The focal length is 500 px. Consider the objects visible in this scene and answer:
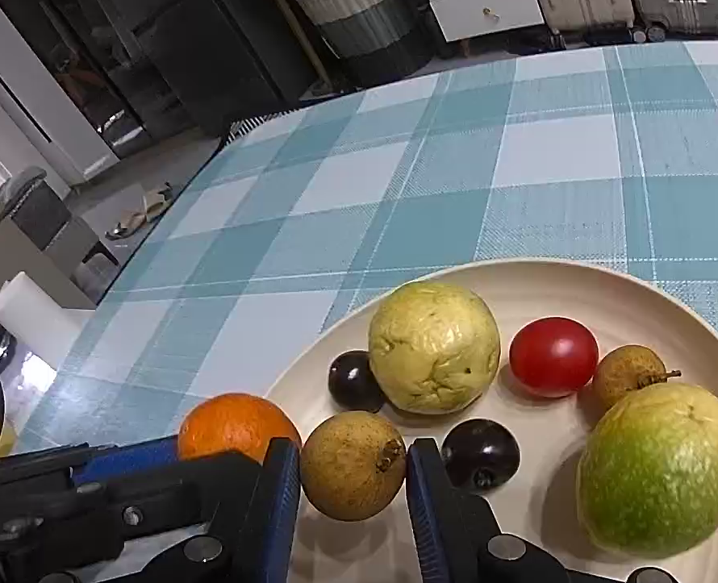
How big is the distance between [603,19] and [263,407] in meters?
1.609

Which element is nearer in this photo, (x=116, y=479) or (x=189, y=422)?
(x=116, y=479)

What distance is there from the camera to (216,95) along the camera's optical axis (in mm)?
2009

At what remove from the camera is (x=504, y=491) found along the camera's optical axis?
0.504 ft

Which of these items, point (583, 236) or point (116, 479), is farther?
point (583, 236)

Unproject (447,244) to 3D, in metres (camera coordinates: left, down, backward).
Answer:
(-0.047, -0.025, -0.261)

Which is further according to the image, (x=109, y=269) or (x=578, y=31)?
(x=109, y=269)

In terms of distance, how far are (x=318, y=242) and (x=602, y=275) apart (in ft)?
0.625

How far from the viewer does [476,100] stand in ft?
1.189

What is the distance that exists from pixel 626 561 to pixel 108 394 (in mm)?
325

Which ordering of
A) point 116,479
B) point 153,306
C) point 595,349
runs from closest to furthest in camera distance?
point 116,479, point 595,349, point 153,306

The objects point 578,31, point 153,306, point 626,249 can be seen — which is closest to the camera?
point 626,249

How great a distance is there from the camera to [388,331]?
167 millimetres

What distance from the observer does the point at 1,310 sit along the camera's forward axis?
514 millimetres

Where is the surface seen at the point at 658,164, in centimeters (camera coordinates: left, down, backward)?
(-16.4, -7.4, -23.2)

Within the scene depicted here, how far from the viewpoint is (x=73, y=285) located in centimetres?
116.5

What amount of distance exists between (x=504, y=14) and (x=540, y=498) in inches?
63.99

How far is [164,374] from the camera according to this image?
296 millimetres

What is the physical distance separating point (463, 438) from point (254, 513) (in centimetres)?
8.6

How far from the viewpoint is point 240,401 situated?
0.516ft

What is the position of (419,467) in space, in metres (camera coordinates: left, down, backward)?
(-0.013, 0.038, -0.102)

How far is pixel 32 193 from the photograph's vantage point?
56.55 inches

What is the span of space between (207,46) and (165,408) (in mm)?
1937
